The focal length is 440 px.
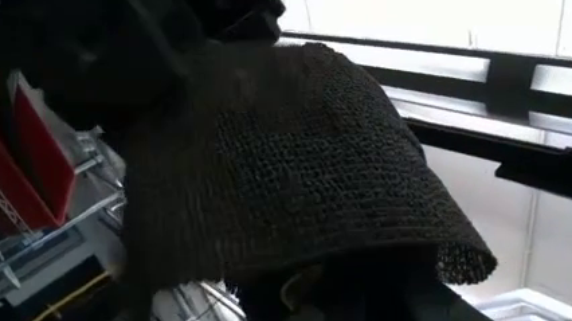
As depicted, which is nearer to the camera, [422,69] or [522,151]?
[522,151]

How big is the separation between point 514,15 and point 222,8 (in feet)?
4.106

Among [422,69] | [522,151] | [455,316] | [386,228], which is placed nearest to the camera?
[455,316]

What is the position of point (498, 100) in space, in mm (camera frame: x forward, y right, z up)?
(1138, 577, 164)

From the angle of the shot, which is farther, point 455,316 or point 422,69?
point 422,69

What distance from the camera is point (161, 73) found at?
0.478 ft

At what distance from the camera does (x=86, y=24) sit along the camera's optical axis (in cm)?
16.5

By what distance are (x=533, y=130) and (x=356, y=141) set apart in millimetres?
1202

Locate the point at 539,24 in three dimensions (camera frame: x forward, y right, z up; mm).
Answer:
(1171, 707, 380)

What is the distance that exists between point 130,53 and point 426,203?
113 mm

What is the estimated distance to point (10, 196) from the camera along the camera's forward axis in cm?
179.9

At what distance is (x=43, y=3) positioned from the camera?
16.2 cm

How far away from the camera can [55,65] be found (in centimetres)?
16.7

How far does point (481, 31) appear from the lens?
4.368ft

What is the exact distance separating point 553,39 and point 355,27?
0.846m

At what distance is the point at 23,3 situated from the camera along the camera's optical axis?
0.165m

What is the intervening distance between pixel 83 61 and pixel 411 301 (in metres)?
0.147

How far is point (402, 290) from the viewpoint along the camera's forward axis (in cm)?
7.2

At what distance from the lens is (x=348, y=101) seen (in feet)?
0.384

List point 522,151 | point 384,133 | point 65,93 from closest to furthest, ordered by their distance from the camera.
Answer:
point 384,133 < point 65,93 < point 522,151

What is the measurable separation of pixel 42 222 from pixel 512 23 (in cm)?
192.0

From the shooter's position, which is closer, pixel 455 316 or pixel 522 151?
pixel 455 316

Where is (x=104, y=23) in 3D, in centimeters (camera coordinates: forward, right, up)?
(16.5, -6.5, 4.9)
